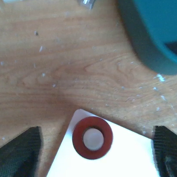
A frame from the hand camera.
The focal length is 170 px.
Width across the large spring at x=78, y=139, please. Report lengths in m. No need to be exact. 0.03 m
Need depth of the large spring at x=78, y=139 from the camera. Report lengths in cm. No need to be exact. 12 cm
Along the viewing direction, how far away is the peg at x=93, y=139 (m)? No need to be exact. 0.11 m
